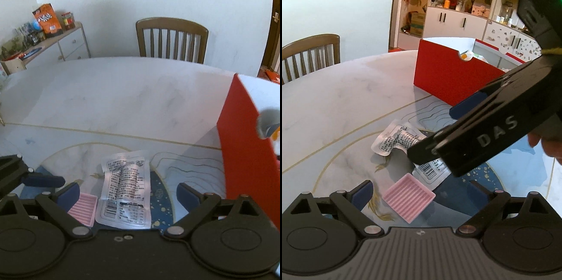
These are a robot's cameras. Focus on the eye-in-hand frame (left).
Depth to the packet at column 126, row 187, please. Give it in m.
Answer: about 0.193 meters
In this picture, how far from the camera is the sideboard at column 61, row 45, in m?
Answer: about 0.767 meters
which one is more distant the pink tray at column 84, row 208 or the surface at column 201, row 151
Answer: the surface at column 201, row 151
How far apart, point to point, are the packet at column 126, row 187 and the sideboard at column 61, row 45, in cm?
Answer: about 97.3 centimeters
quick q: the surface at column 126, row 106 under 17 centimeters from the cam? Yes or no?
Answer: no
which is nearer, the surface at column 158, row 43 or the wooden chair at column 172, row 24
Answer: the wooden chair at column 172, row 24
